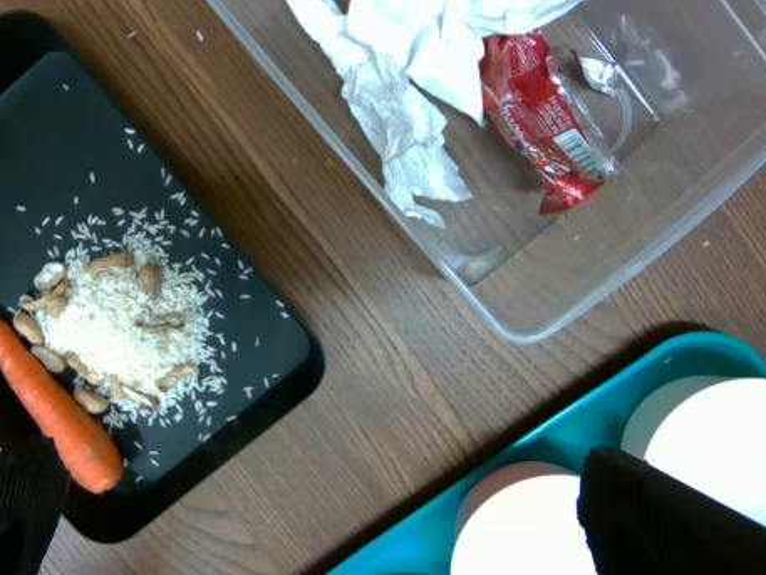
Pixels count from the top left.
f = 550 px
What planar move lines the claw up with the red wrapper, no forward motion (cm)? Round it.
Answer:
right by 12, up by 2
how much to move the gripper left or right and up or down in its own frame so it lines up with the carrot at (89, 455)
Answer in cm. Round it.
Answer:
left by 14, down by 17
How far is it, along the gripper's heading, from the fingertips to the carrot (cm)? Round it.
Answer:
17
